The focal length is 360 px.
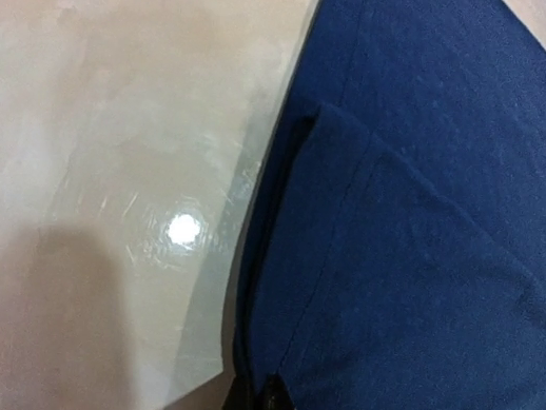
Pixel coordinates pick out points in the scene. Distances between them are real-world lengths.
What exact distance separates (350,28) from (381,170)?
0.205 feet

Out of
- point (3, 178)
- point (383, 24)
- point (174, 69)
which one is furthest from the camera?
point (383, 24)

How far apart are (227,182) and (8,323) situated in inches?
2.96

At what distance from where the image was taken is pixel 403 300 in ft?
0.395

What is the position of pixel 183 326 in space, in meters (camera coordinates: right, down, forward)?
(-0.024, 0.034, 0.093)

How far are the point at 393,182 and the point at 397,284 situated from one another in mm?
37

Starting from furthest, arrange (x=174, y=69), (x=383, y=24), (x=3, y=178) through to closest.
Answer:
1. (x=383, y=24)
2. (x=174, y=69)
3. (x=3, y=178)

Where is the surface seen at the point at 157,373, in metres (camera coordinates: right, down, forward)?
(-0.031, 0.047, 0.088)

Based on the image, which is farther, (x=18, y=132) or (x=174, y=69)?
(x=174, y=69)

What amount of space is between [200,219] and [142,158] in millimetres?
24

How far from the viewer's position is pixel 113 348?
8.5cm

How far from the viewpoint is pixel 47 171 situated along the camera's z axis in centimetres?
8.5

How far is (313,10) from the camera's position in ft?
0.436

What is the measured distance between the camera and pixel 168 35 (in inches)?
4.17

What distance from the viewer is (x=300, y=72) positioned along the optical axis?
0.404 feet

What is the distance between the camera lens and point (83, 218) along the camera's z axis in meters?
0.088

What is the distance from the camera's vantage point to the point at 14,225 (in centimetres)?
7.9

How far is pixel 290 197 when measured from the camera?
0.112m

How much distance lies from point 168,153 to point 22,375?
0.077 metres

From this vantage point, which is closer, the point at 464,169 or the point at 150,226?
the point at 150,226

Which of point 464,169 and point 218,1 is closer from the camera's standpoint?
point 218,1

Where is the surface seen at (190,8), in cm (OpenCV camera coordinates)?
(-2.8, -6.9, 11.1)
